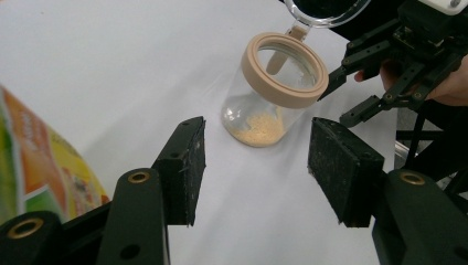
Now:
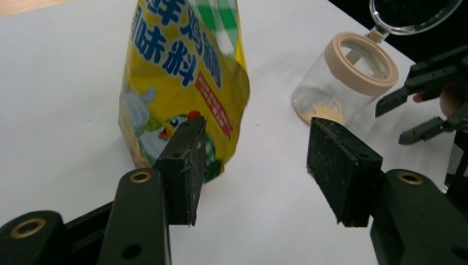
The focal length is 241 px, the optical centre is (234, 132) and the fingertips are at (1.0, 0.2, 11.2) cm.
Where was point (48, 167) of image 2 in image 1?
out of view
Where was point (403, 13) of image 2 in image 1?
[322, 3]
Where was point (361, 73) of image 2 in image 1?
[286, 85]
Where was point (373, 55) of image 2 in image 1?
[300, 55]
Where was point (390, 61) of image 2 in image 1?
[318, 61]
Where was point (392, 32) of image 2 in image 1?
[314, 26]
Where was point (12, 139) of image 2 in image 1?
out of view
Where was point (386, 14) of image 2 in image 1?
[305, 5]
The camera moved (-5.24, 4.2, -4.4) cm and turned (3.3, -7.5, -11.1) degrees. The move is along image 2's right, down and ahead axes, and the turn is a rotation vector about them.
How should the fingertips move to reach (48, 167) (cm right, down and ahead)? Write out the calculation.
Match in image 1: out of view, so can't triangulate
Depth ≈ 19.6 cm
Right of the camera ≈ -15.4 cm
Down from the camera ≈ 2.9 cm
From the fingertips = (right, down, depth) − fingertips = (-15.4, 2.9, 19.6) − (1.0, 0.2, 11.2) = (-16.4, 2.7, 8.4) cm
Between the fingers? no
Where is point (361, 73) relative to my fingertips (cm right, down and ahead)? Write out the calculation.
Match in image 1: (286, 85)
Lens distortion: small
Without the rotation = (286, 85) rotated by (-3.3, 7.5, 11.1) degrees = (327, 112)
Shift in y = 112 − 73 = 39 px
Pixels from centre = 112 − 132 = -20 px
Depth = (focal length × move down − pixels from centre × move ahead) / shift = (241 × 4.2 − (-20) × (-4.4)) / 39 = (1012.2 − 88) / 39 = 924.2 / 39 = 23.7 cm
Right of the camera ≈ 12.7 cm
Down from the camera ≈ -5.9 cm
From the fingertips = (right, down, depth) − fingertips = (12.7, -5.9, 23.7) − (1.0, 0.2, 11.2) = (11.7, -6.1, 12.5) cm
Between the fingers? no
